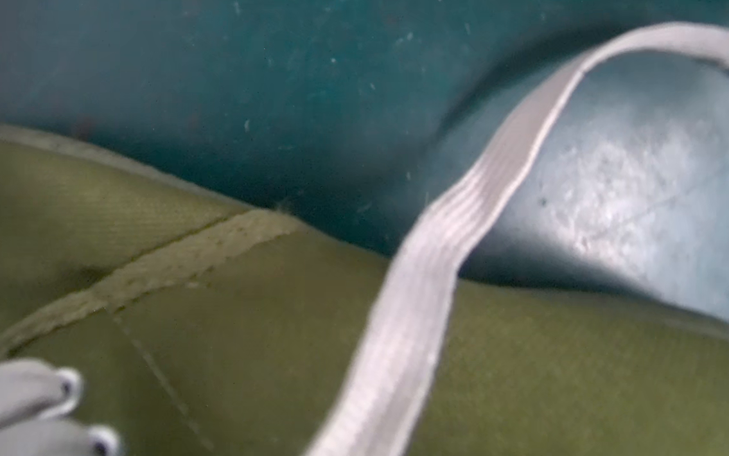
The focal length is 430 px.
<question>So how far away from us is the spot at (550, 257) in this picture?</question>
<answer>~124mm</answer>
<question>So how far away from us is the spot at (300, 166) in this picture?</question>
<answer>~111mm</answer>
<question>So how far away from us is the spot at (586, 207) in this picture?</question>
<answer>~122mm</answer>
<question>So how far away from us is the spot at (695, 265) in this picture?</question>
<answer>~129mm</answer>
